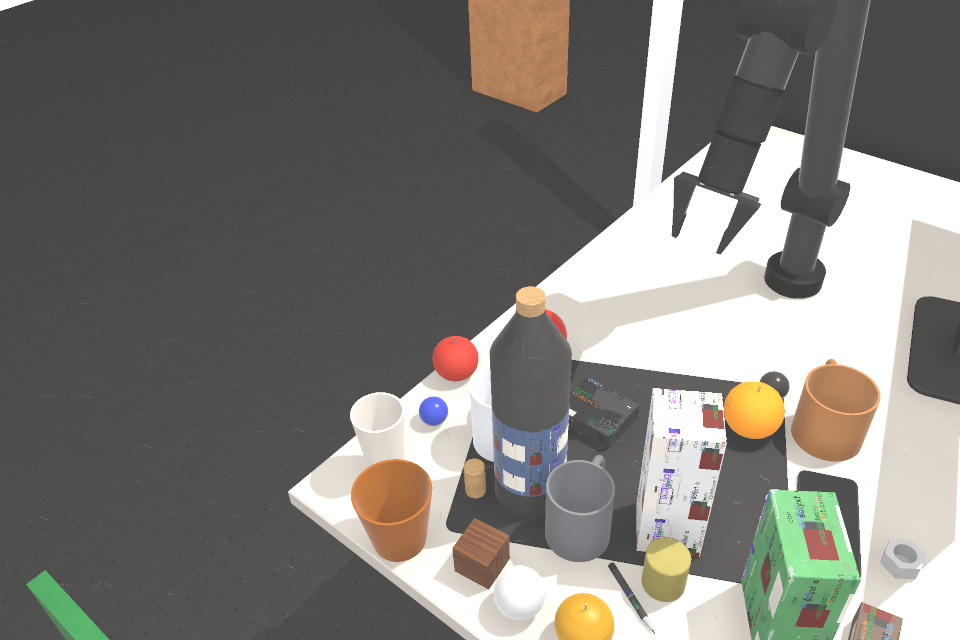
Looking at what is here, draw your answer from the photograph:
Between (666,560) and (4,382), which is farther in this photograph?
(4,382)

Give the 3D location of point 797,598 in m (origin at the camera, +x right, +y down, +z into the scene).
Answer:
(0.296, 0.260, 0.782)

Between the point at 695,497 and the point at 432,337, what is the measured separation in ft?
4.950

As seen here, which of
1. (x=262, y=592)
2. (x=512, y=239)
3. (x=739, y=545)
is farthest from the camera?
(x=512, y=239)

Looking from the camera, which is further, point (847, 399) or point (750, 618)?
point (847, 399)

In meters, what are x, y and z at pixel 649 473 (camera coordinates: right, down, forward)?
(0.178, 0.161, 0.882)

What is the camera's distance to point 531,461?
0.949 meters

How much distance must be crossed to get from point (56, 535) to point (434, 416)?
1246mm

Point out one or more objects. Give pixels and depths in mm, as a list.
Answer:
- cup (376, 419): 1061 mm
- nut (906, 551): 953 mm

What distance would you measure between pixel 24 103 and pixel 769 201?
10.781 feet

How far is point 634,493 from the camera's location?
1038mm

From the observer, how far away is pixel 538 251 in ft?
8.666

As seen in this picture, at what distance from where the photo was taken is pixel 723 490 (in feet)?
3.400

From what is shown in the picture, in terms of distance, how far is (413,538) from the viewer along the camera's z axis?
37.33 inches

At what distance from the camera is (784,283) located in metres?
1.295

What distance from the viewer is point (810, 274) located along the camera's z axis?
129.7 cm

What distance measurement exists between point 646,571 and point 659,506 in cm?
7.2

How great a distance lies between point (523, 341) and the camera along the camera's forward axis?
0.857 meters
